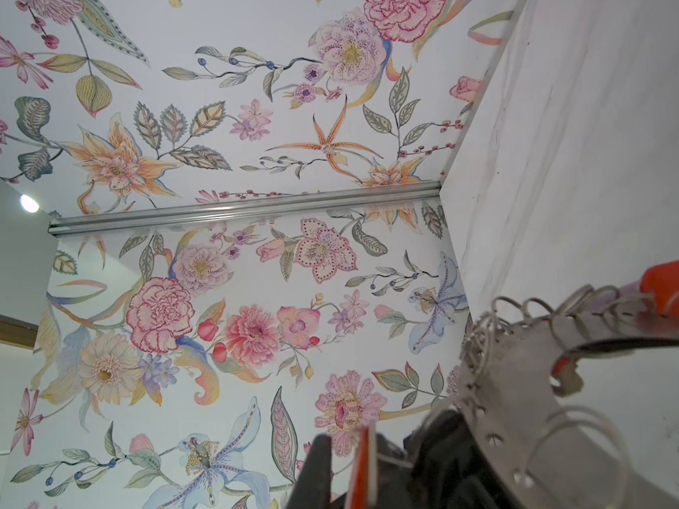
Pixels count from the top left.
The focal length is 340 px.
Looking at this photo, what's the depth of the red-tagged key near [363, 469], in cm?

8.0 cm

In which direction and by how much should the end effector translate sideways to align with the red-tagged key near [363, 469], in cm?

0.5 cm right

